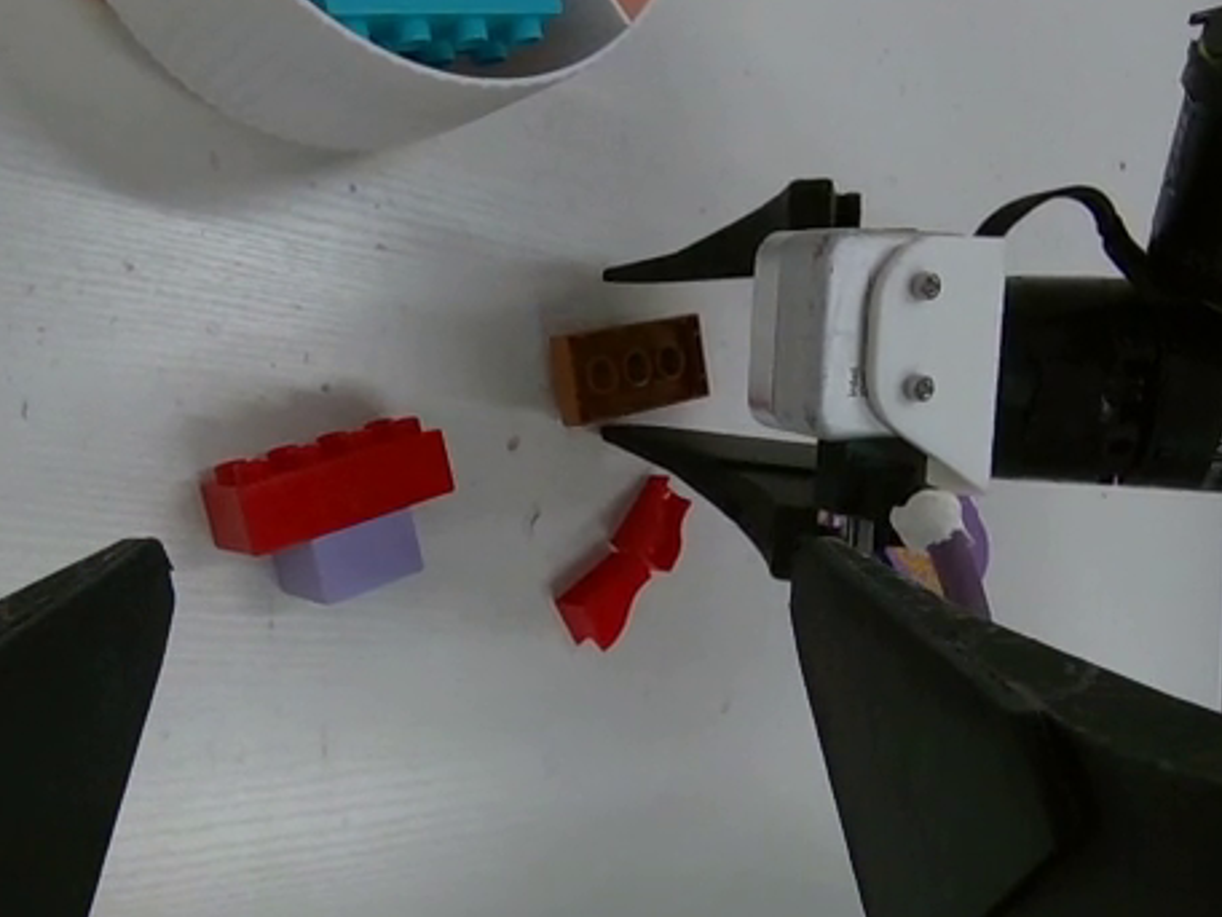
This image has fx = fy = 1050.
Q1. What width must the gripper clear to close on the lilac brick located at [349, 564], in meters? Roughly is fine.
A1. 0.02 meters.

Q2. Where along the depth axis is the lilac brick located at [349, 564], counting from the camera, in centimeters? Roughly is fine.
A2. 29 centimeters.

